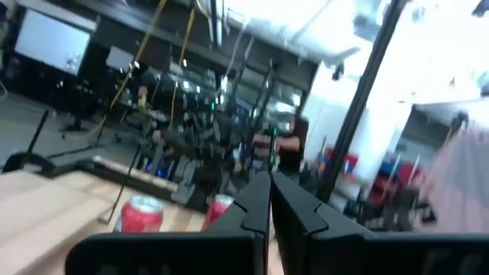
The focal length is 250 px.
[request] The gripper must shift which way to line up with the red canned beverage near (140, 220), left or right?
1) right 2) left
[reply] 2)
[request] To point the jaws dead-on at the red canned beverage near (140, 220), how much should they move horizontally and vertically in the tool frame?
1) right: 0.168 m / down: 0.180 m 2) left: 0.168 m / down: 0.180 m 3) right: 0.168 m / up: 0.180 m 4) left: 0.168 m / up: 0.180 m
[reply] 2)
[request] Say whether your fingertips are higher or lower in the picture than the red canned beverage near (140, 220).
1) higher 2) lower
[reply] 1)
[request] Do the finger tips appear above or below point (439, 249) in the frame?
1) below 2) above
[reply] 2)
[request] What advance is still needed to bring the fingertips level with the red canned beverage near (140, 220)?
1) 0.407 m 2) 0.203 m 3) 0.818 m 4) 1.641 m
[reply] 2)
